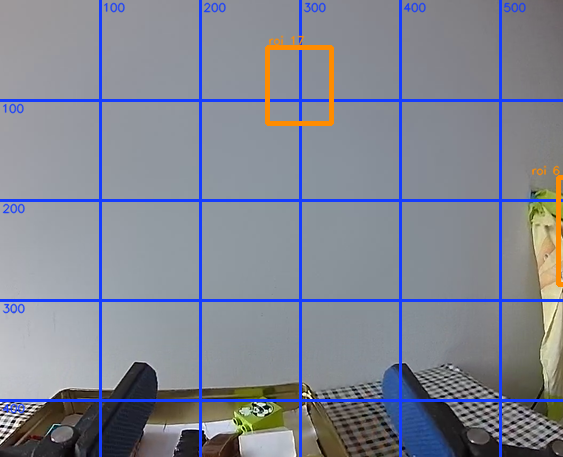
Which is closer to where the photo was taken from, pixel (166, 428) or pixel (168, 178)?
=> In the depth comparison of pixel (166, 428) and pixel (168, 178), the closer one is pixel (166, 428).
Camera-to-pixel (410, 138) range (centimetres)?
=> The depth of pixel (410, 138) is 43 cm.
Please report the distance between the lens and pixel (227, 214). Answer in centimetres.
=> Pixel (227, 214) appears at a camera distance of 37 cm.
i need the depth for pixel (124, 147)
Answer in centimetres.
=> Looking through the camera, pixel (124, 147) is about 35 cm away.
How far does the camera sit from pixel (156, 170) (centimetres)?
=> Relative to the camera, pixel (156, 170) sits at a depth of 35 cm.
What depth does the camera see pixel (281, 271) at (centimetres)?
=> The depth at pixel (281, 271) is 38 cm.
